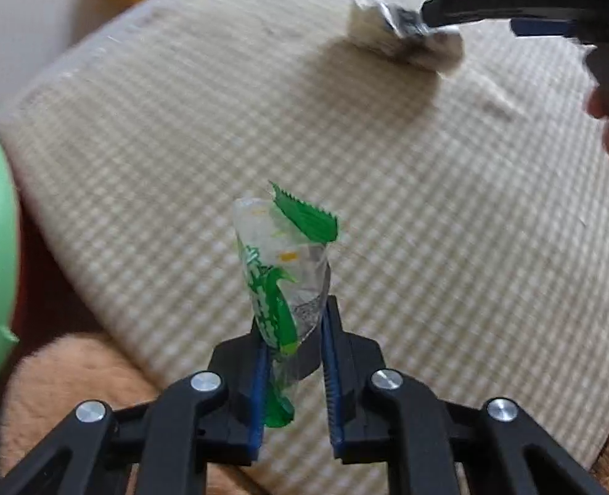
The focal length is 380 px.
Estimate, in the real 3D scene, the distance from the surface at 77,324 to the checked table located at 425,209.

23.5 cm.

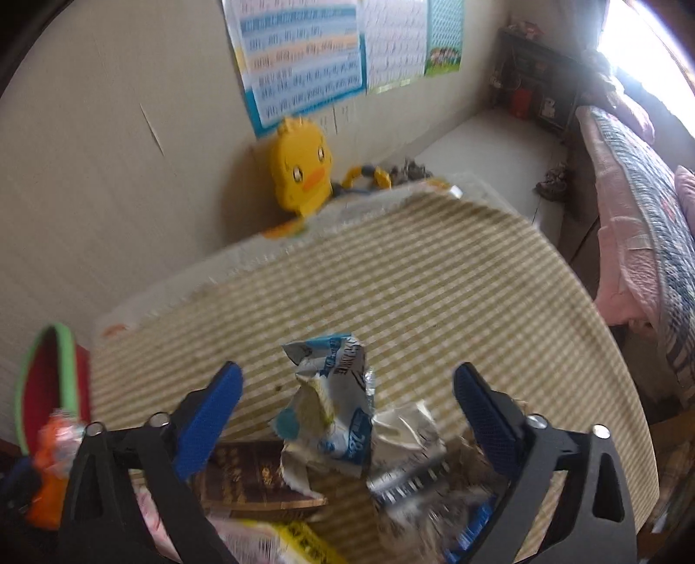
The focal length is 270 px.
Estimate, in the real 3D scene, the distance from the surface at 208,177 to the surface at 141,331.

38.0 cm.

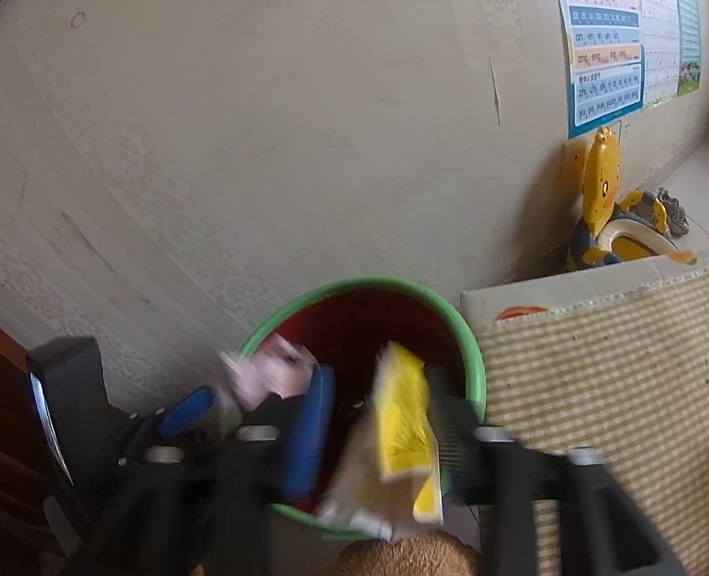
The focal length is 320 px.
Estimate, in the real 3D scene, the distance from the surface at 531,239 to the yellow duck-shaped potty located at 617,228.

25.3 cm.

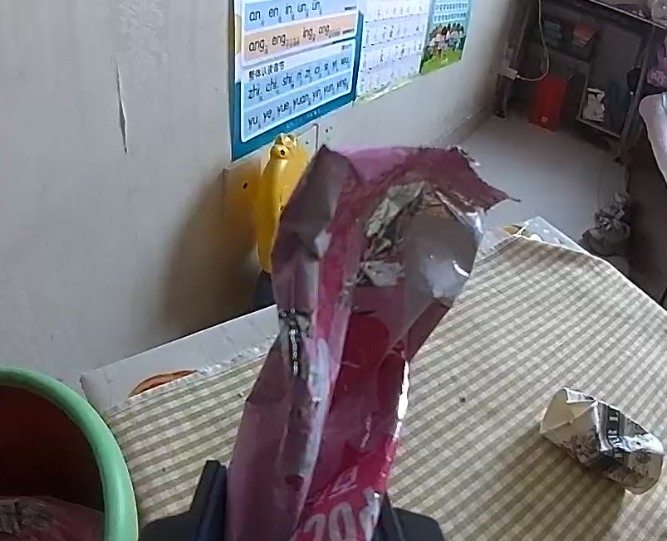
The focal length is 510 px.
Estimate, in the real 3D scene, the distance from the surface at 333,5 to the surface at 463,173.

83.5 cm.

